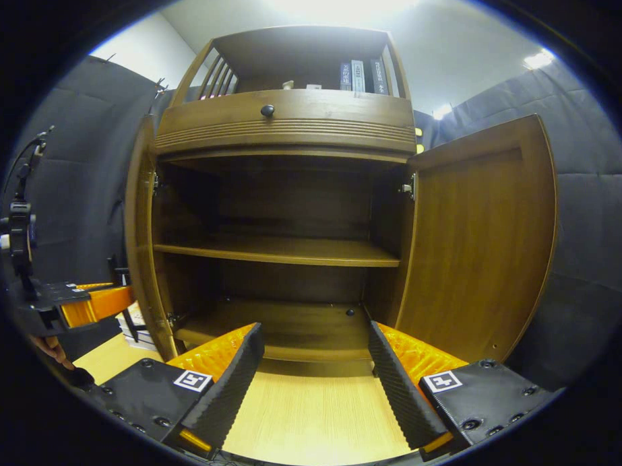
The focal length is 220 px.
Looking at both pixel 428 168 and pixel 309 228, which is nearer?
pixel 428 168

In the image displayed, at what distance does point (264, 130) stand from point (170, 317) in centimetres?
52.4

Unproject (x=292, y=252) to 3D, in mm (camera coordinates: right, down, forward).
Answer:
(-37, 46, 437)

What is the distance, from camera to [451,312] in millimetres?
214

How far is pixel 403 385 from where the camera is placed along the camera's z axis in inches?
2.49

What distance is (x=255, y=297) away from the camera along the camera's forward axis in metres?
0.760

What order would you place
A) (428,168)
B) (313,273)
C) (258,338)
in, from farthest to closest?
(313,273), (428,168), (258,338)

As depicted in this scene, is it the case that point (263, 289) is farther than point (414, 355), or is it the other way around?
point (263, 289)

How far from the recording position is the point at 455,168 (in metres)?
0.221

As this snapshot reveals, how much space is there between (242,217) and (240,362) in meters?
0.654

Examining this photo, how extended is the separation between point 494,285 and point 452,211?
12.3 centimetres

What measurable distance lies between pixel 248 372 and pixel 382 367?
7.9 centimetres

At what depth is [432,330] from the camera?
0.249 metres

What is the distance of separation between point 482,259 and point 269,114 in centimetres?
40.1

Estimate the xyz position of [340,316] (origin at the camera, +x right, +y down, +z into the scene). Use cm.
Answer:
(9.5, 30.6, 64.8)

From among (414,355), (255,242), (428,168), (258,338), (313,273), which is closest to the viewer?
(414,355)

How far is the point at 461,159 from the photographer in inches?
8.00

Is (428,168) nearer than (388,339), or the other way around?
(388,339)

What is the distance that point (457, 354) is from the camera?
17.7 centimetres

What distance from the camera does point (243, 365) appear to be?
0.095m

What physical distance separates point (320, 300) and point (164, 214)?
0.608 m

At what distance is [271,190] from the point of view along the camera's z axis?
689 mm

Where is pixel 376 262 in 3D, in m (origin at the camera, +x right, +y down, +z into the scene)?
(0.123, 0.063, 0.390)
